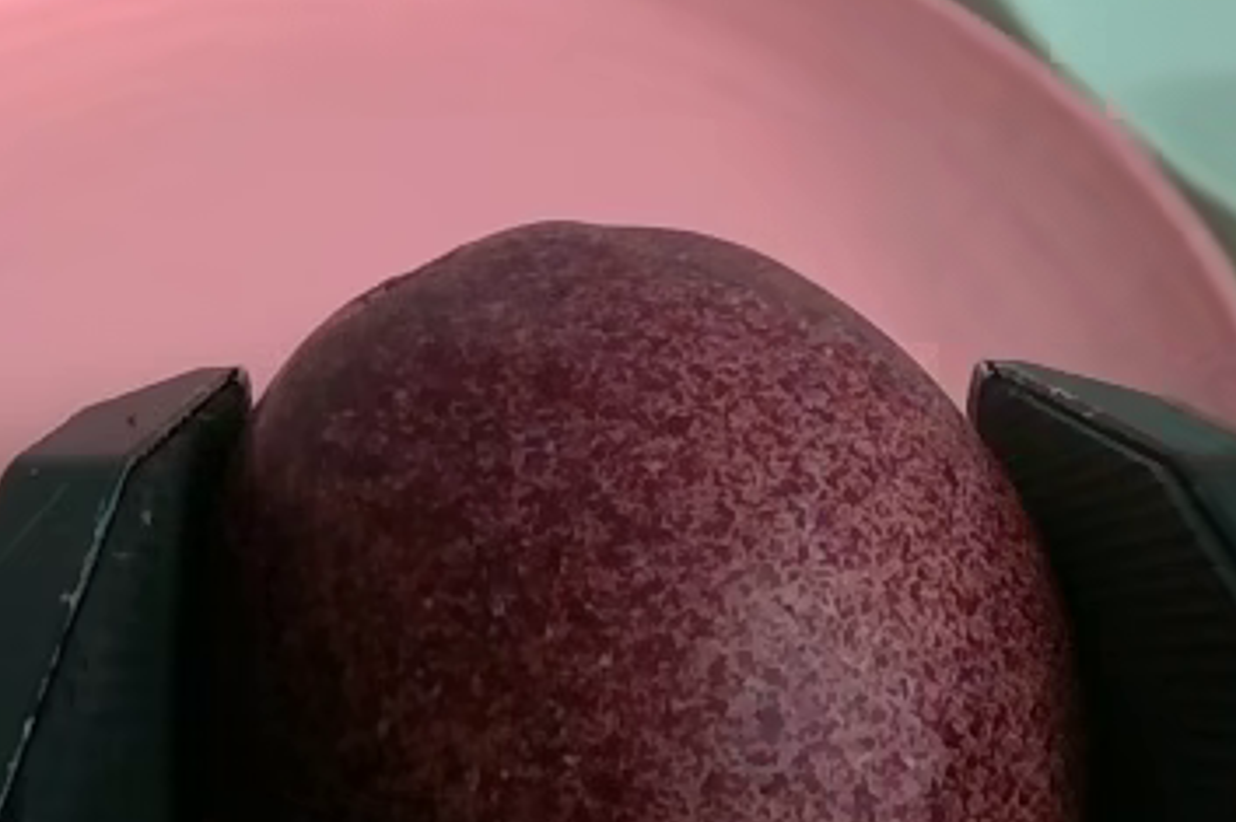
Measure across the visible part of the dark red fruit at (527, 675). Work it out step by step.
True size ≈ 4.9 cm
Edge pixels: (215, 675), (1066, 675)
Apparent size = 1066 - 215 = 851 px
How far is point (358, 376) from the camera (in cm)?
8.5
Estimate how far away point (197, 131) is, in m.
0.199
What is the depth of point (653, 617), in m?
0.071
